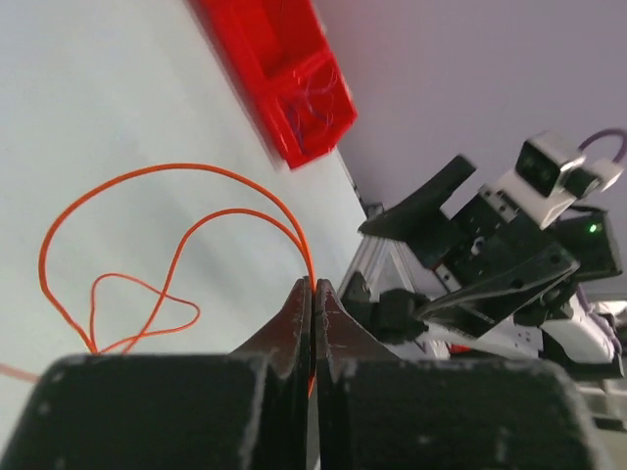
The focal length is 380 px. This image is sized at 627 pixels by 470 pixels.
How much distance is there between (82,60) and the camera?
0.373 meters

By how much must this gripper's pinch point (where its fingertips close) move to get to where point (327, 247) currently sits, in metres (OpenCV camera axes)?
(0.022, -0.001, 0.550)

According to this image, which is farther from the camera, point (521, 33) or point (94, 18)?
point (521, 33)

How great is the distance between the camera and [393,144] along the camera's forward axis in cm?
80.1

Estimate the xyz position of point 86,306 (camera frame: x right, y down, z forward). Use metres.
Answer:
(-0.211, 0.063, 0.348)

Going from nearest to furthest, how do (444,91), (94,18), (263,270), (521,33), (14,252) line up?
(14,252)
(94,18)
(263,270)
(521,33)
(444,91)

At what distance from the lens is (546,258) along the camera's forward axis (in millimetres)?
295

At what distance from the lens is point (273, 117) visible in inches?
21.81

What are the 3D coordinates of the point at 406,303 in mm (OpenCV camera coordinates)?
(146, 106, 626)

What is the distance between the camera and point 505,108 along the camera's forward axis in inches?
26.74

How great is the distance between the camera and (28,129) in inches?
12.91

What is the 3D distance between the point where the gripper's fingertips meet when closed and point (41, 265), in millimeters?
290

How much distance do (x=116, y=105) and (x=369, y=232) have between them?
29.4cm

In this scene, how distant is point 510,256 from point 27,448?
354 millimetres

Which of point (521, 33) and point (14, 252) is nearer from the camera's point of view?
point (14, 252)

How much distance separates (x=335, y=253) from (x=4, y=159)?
1.676ft

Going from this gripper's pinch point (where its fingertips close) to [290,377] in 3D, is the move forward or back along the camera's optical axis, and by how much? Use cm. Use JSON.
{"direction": "back", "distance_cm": 10.6}

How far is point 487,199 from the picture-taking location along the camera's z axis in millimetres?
357

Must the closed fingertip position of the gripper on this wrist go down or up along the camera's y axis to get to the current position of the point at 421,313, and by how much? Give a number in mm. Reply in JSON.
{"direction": "down", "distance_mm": 40}

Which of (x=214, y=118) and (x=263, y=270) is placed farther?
(x=263, y=270)

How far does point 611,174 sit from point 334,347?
0.347 m

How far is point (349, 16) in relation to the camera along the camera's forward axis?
2.217 feet

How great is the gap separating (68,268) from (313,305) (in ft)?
1.039

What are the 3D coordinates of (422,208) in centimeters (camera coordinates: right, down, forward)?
(9.8, -2.8, 35.6)

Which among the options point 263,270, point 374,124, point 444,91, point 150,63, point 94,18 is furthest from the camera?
point 374,124

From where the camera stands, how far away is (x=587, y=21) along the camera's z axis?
56.3cm

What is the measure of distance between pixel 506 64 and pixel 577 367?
49.5 cm
